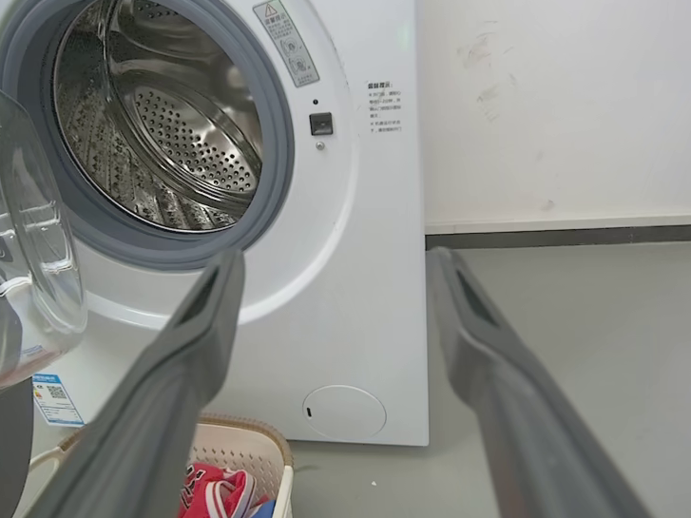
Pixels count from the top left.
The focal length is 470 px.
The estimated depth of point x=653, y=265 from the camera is 103.1 centimeters.
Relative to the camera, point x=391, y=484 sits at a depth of 66.3 centimeters.
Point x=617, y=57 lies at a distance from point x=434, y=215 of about 48.9 centimeters.
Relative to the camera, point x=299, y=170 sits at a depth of 49.7 centimeters.
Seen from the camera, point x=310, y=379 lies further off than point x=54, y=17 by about 16.8 centimeters.
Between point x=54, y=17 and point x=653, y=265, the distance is 115.5 centimeters.
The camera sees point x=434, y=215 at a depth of 113.9 centimeters.
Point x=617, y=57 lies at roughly 91.9 centimeters from the camera.
